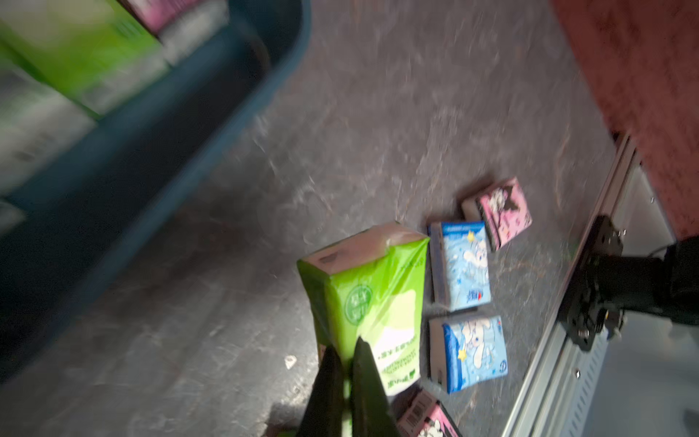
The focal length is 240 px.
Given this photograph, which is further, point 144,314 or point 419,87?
point 419,87

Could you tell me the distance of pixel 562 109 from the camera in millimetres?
381

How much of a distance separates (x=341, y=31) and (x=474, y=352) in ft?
0.96

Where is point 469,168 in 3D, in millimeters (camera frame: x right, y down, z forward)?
(139, -52, 279)

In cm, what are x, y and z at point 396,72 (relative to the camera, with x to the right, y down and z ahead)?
(5.0, -13.5, 24.6)

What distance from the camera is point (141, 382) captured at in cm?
14.3

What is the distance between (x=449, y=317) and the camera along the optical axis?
9.00 inches

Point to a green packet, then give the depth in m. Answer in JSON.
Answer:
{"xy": [372, 298], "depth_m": 0.088}

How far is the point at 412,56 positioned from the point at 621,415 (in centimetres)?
55.5

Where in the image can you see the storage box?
(159, 177)

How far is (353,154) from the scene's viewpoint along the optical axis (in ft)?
0.71

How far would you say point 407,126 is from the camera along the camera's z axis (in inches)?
9.66

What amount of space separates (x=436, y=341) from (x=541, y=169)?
0.921ft

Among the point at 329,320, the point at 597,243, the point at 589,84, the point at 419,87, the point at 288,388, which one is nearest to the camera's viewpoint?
the point at 329,320

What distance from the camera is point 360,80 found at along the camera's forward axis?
0.23 m

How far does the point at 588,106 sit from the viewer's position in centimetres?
41.9

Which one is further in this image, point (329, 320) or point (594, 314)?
point (594, 314)

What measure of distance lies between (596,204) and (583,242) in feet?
0.26

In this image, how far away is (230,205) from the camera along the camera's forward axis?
0.17 m
